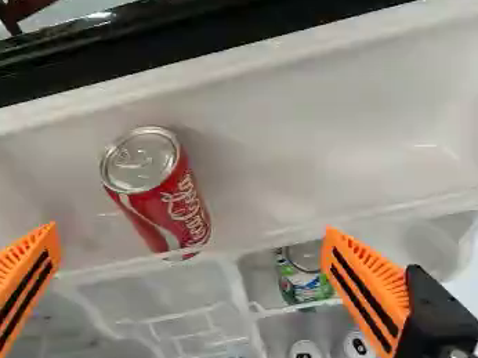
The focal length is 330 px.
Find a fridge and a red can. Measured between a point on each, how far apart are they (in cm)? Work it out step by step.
Fridge: at (380, 85), depth ~ 22.6 cm
Red can: at (149, 181), depth ~ 19.8 cm
Offset across the image ~ 16.7 cm
Depth offset = 22.6 - 19.8 = 2.8 cm
Distance = sqrt(offset across the image**2 + depth offset**2) = sqrt(16.7**2 + 2.8**2) = 16.9 cm
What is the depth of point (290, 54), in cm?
19.2
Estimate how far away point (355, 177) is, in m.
0.272
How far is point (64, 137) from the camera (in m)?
0.228
